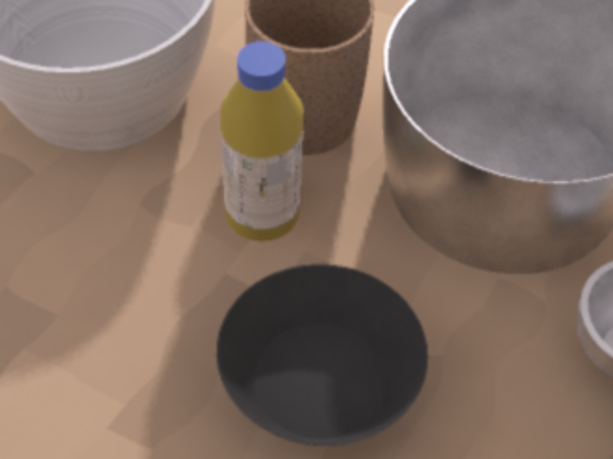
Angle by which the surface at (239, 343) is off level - 59 deg
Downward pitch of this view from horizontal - 53 deg
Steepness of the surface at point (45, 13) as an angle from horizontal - 70 deg
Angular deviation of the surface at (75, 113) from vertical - 14 deg
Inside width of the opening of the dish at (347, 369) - 13.2 cm
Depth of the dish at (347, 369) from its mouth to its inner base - 3.8 cm
